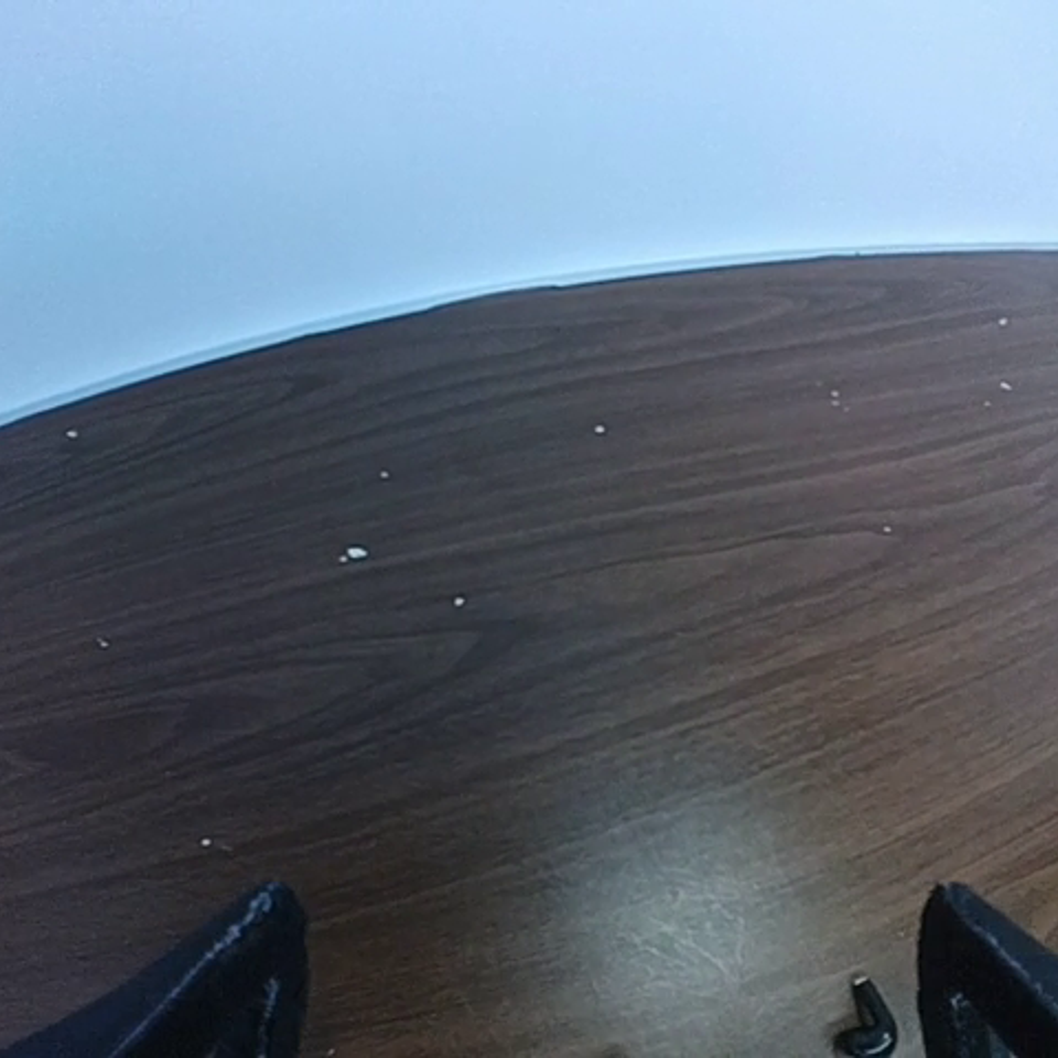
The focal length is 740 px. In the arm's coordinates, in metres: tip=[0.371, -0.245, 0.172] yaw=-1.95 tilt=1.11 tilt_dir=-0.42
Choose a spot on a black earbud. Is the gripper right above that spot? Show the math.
Black earbud: at (878, 1030)
Where the gripper would land: (576, 1011)
Error right in the image ≈ 0.105 m
Error up in the image ≈ -0.013 m
Image right, in the arm's axes = (cos(yaw), sin(yaw)) = (cos(-1.95), sin(-1.95)) = (-0.370, -0.929)
Image up, in the arm's axes = (-sin(yaw), cos(yaw)) = (0.929, -0.370)
Move = error right × image right + error up × image up = 0.105 × (-0.370, -0.929) + (-0.013) × (0.929, -0.370) = (-0.051, -0.093) m
New position = tip + move = (0.371, -0.245) + (-0.051, -0.093) = (0.320, -0.338) m
Distance to move = √((-0.051)² + (-0.093)²) = 0.106 m
Lined up (within 0.02 m)? 0.106 ≥ 0.02, so no
